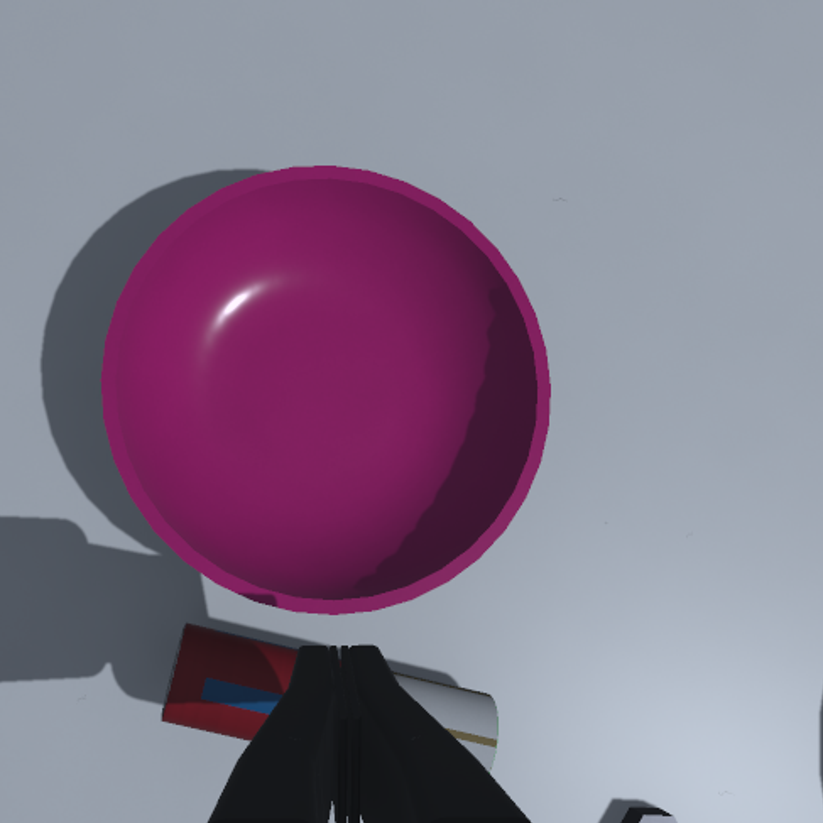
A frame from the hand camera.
Is the battery found on the right side of the jaws from the camera's view? Write 1 for yes and 0 for no.
0
State the lateral offset of the spot at x=798, y=53 with respect to the gripper tips. (in inches)
right 5.1 in
What's the spacing between the jaw tips and the bowl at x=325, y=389, in inches?
3.0 in
How far away along the pointing direction is the battery from the gripper fingertips, in inches?
0.9 in
